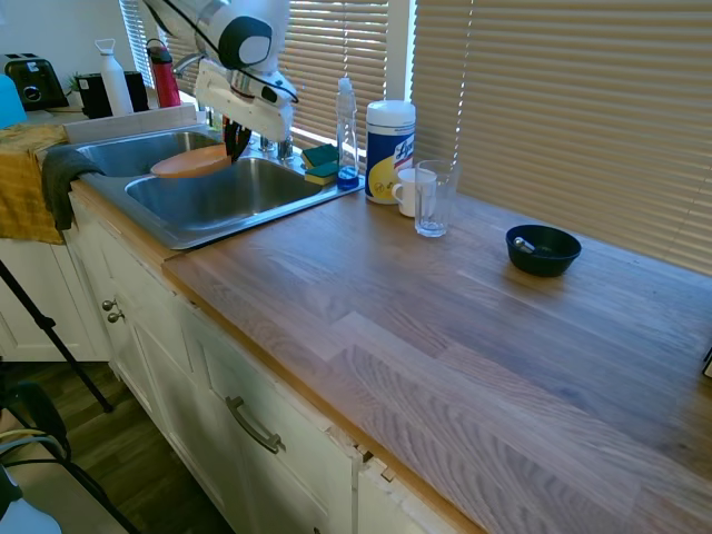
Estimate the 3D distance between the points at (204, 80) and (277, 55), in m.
0.160
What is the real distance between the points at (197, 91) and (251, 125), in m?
0.123
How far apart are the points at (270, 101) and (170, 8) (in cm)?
20.4
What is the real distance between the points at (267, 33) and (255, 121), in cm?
18.4
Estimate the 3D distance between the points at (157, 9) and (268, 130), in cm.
25.9
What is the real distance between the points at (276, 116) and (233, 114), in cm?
9.4
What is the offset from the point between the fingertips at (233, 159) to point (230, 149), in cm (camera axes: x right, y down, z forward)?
0.2, -1.5, -2.5
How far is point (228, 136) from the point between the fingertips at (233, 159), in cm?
5.6
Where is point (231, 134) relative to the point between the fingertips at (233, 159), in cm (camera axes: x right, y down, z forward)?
1.1, -4.0, -4.7
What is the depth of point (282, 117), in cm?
81.7
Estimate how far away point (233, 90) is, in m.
0.815
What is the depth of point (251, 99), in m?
0.818
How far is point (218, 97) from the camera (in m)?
0.843
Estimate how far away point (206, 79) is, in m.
0.830
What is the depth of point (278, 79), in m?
0.811
